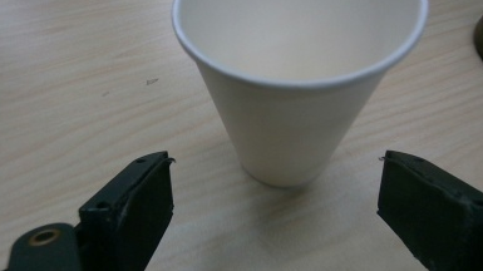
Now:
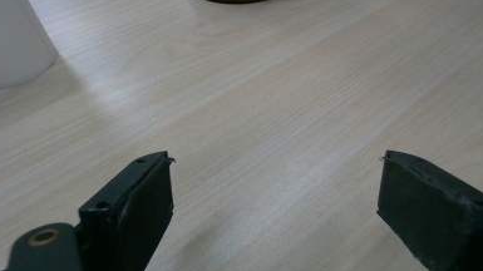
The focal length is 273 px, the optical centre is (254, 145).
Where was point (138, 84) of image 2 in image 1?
hidden
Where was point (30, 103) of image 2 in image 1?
[320, 224]
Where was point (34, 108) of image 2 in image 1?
[327, 235]
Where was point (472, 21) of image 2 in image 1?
out of view
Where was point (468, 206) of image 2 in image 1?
on the gripper
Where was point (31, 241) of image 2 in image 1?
on the gripper
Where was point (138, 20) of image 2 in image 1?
[421, 98]
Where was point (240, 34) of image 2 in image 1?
out of view
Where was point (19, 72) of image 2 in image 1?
[308, 175]
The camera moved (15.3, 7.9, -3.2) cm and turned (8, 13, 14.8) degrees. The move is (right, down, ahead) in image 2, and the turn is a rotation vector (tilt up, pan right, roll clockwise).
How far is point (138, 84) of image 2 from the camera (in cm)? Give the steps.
Same point in image 1: hidden, so can't triangulate
Depth ~ 17.7 cm
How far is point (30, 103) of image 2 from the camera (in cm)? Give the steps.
Same point in image 1: (320, 224)
Lens distortion: small
Without the rotation = (320, 224) rotated by (-8, -13, -14.8) degrees = (282, 251)
Disparity in x = 282 - 30 = 252 px
Pixels from centre = 282 - 254 = 28 px
Depth = (focal length * move right - pixels from centre * move ahead) / disparity = (273 * 15.3 - 28 * (-3.2)) / 252 = (4176.9 - (-89.6)) / 252 = 4266.5 / 252 = 16.9 cm
